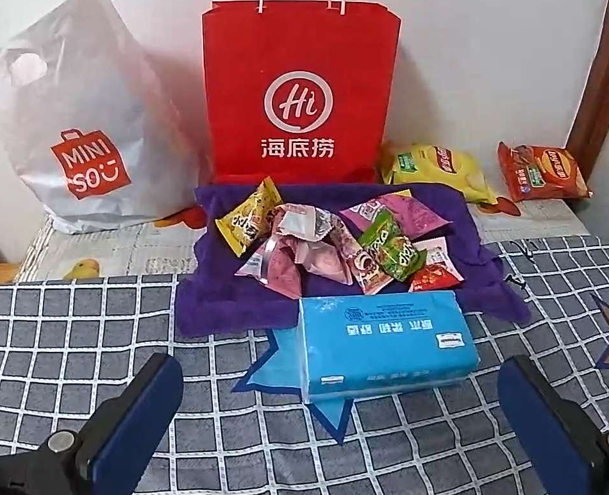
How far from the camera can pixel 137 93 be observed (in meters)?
0.401

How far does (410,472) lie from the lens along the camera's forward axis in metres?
0.292

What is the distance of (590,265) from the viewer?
489 millimetres

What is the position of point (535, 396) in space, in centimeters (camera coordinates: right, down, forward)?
(5.6, 3.7, 8.1)

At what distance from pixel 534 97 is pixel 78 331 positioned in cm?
80.5

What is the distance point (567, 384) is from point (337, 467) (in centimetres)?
27.0

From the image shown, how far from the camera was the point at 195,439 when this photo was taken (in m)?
0.314

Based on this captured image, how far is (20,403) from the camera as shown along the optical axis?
1.011ft

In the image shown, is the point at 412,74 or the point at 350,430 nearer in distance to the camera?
the point at 350,430

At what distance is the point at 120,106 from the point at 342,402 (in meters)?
0.392

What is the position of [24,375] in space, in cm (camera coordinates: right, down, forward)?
(-30.9, 13.7, 33.4)

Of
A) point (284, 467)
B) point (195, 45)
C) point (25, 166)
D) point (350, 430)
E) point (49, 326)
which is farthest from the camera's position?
point (195, 45)

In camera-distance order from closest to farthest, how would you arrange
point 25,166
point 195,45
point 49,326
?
point 49,326
point 25,166
point 195,45

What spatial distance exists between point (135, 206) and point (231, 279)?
0.184 meters

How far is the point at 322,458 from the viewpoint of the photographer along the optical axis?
307 mm

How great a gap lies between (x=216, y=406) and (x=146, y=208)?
292 millimetres

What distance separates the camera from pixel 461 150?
26.24 inches

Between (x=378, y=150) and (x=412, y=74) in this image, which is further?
(x=412, y=74)

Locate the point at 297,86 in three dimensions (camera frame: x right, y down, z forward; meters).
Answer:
(-0.011, -0.196, 0.453)

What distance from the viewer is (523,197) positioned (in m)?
0.607

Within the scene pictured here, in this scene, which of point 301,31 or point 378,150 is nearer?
point 301,31

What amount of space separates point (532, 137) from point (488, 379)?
53.5cm

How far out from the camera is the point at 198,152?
21.13 inches
